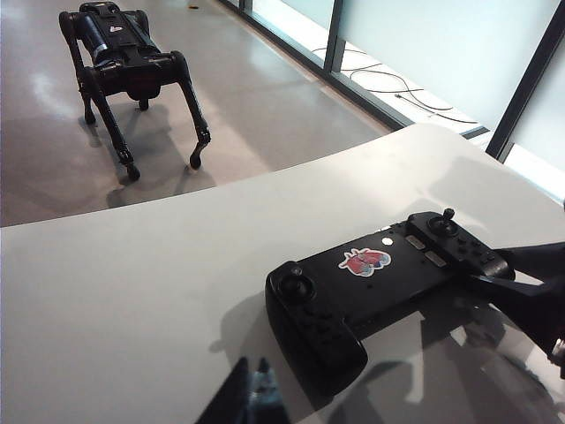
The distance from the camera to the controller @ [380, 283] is 0.4 m.
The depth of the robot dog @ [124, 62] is 1.3 m.
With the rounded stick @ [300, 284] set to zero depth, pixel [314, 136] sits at 1.6 m.
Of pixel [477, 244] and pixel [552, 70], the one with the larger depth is pixel [552, 70].
